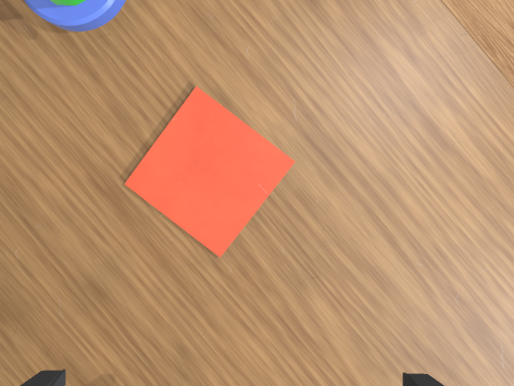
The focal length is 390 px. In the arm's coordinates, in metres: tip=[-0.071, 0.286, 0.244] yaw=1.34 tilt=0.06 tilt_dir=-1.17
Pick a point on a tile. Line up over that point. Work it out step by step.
Tile: at (209, 172)
Spot straight below the gripper: (243, 227)
Error right in the picture ≈ -0.028 m
Error up in the picture ≈ 0.048 m
Picture right, in the arm's axes = (cos(yaw), sin(yaw)) = (cos(1.34), sin(1.34)) = (0.229, 0.973)
Picture up, in the arm's axes = (-sin(yaw), cos(yaw)) = (-0.973, 0.229)
Move = error right × picture right + error up × picture up = -0.028 × (0.229, 0.973) + 0.048 × (-0.973, 0.229) = (-0.053, -0.016) m
Goal = tip + move = (-0.071, 0.286) + (-0.053, -0.016) = (-0.124, 0.270) m
Length of the move = √((-0.053)² + (-0.016)²) = 0.055 m
Lined up before the move (within 0.02 m)? 0.055 ≥ 0.02, so no
